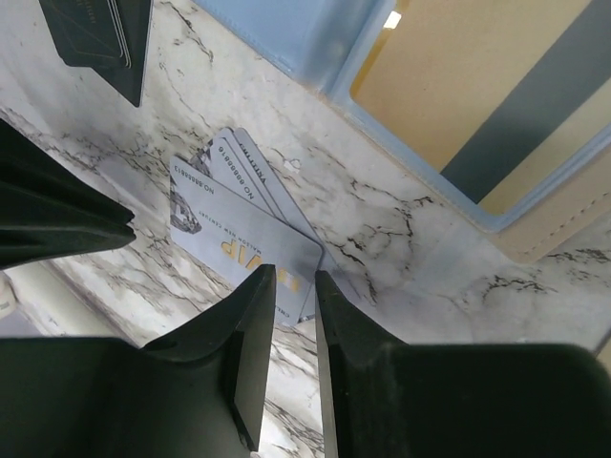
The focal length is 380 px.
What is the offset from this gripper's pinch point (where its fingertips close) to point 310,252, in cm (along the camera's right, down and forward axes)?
(0.7, -1.1, 0.6)

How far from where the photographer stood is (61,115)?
0.217 metres

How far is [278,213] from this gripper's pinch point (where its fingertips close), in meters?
0.029

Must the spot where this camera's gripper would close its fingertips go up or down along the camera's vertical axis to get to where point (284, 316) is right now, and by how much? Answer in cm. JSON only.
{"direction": "down", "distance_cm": 2.2}

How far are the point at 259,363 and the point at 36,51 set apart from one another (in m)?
0.214

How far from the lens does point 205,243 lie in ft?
0.639

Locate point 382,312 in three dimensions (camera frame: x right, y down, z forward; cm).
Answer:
(3.0, 3.2, 15.0)

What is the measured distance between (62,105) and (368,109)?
7.60 inches

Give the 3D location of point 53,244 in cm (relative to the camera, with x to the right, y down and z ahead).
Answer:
(-11.3, 0.5, 16.4)

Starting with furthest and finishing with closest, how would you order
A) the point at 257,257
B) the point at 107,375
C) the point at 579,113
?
the point at 257,257 → the point at 579,113 → the point at 107,375

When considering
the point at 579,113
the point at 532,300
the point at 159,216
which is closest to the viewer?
the point at 579,113

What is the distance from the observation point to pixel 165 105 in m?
0.164

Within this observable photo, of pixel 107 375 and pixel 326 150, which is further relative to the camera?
pixel 326 150

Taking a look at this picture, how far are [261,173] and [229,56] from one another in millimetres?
44

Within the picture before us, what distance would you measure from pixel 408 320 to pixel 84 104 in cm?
19.6

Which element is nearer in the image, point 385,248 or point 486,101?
point 486,101

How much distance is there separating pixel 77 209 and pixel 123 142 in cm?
5.1

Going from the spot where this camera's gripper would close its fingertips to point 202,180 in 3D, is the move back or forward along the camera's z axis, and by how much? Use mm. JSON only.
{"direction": "forward", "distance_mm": 22}

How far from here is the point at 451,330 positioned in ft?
0.444

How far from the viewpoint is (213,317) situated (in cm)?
9.4

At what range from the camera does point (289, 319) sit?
184mm

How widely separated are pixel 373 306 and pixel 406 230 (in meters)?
0.039

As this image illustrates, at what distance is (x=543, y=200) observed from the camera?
0.091 metres

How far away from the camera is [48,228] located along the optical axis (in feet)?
0.479

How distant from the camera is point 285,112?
131mm

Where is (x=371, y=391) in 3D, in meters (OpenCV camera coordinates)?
(0.005, 0.013, 0.031)

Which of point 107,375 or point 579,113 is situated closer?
point 107,375
